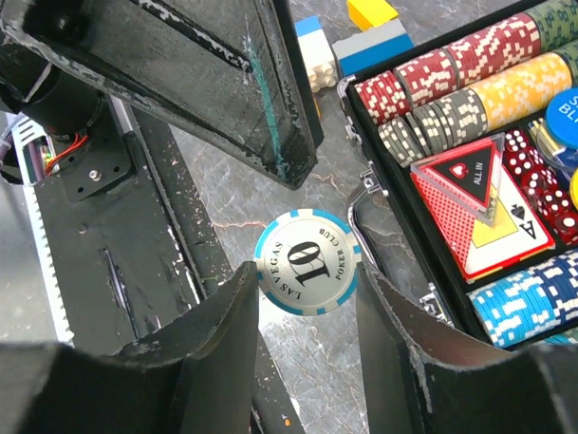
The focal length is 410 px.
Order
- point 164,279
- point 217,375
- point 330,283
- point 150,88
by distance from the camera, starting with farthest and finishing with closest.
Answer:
point 164,279 → point 330,283 → point 150,88 → point 217,375

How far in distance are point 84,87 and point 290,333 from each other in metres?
0.303

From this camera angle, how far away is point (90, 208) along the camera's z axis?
15.81 inches

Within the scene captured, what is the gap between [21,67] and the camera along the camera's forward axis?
0.337m

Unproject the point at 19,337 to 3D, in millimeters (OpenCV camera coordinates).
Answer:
(-238, 107, 373)

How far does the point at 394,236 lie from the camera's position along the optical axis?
0.322 m

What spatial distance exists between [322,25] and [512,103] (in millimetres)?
213

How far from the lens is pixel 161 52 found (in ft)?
0.375

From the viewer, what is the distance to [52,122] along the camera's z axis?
15.82 inches

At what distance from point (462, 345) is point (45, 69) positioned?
399 millimetres

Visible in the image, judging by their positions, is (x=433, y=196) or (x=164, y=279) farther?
(x=164, y=279)

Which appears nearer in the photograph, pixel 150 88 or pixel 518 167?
pixel 150 88

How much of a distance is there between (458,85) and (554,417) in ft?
1.087

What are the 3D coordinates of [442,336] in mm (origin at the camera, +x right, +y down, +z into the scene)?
(30, 23, 77)

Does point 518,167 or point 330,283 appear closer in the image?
point 330,283

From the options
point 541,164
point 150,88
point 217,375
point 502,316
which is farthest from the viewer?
point 541,164

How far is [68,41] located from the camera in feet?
0.367

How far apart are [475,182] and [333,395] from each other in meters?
0.183

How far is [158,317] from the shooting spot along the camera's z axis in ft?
1.142

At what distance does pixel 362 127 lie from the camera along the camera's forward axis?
325 millimetres

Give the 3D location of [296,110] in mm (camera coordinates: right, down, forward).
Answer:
(2, -30, 117)

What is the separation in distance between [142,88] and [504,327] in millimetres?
234

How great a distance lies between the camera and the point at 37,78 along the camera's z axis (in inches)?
13.93
